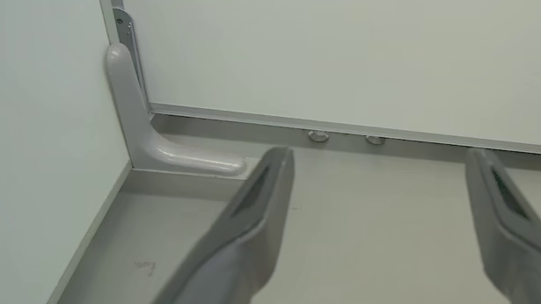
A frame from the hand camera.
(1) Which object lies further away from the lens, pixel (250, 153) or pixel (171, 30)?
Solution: pixel (250, 153)
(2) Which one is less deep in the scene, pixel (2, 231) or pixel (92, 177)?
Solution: pixel (2, 231)
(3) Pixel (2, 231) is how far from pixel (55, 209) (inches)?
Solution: 2.9
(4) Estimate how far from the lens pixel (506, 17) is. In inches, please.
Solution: 21.7
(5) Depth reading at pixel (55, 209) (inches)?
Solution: 18.9
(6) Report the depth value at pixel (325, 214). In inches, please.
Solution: 26.7
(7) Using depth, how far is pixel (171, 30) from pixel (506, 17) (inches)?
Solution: 19.0
